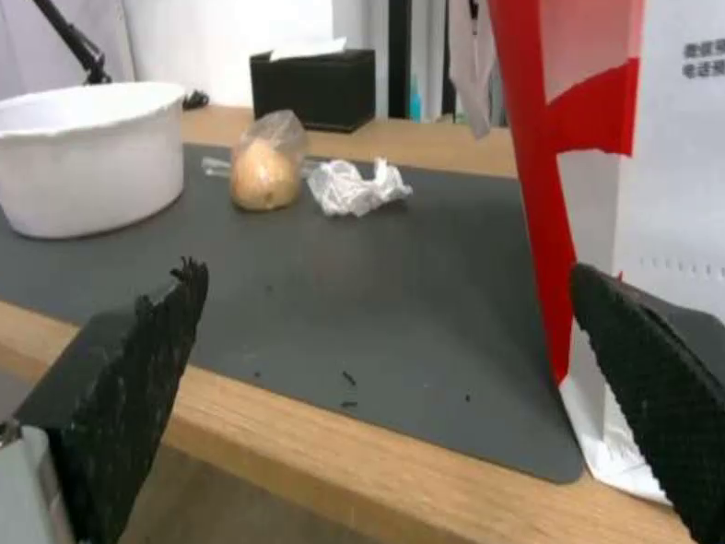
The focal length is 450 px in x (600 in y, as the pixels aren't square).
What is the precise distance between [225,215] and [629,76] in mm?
425

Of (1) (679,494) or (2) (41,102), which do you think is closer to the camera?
(1) (679,494)

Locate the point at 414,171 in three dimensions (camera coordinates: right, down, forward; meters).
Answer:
(0.070, -0.104, 0.613)

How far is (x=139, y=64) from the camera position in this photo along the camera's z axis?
1136 millimetres

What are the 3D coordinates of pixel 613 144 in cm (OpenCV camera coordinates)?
(11.4, -4.4, 20.3)

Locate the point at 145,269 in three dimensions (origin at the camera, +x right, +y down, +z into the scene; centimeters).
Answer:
(-20.6, -0.2, 42.2)

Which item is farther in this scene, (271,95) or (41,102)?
(271,95)

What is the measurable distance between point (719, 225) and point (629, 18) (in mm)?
75

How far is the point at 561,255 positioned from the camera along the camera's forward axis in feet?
0.79

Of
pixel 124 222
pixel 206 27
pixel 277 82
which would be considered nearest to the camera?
pixel 124 222

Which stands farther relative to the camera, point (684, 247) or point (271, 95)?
point (271, 95)

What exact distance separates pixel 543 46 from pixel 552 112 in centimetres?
2.5

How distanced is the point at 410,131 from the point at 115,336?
2.373ft

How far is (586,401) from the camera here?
0.789 feet

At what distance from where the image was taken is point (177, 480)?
1.24 m

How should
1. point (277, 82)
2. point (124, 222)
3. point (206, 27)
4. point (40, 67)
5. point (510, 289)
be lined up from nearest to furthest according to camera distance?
point (510, 289) < point (124, 222) < point (277, 82) < point (206, 27) < point (40, 67)

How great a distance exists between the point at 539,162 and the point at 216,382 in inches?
9.21

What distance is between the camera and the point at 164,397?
0.10 meters

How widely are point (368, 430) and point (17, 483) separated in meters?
0.23

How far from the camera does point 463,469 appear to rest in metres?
0.25

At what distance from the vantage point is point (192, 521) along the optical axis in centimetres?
115.1

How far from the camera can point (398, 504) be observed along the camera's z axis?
23.7cm

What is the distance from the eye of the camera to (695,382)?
8.0 centimetres
